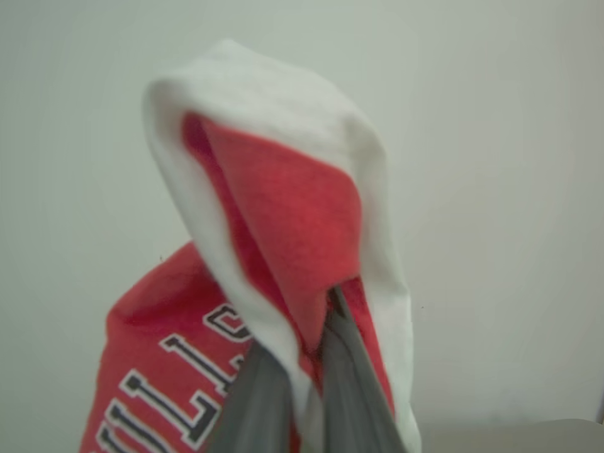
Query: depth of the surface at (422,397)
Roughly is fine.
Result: 68 cm
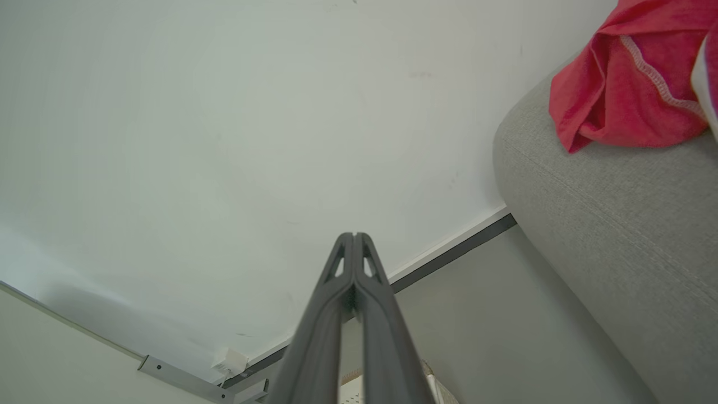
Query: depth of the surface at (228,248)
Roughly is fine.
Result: 72 cm
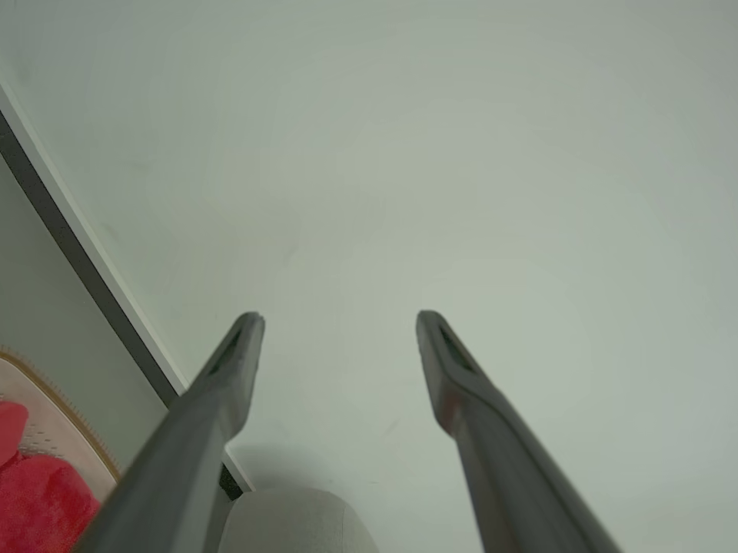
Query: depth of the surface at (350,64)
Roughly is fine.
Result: 51 cm
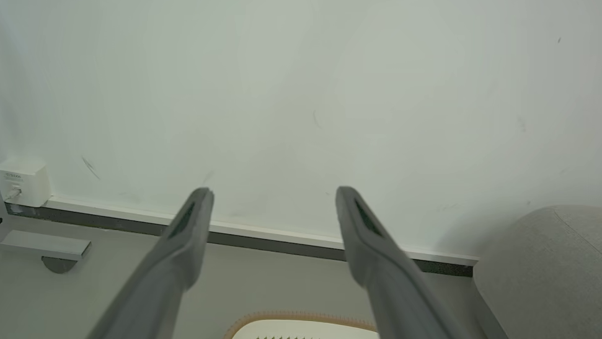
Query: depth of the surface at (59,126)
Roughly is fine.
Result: 58 cm
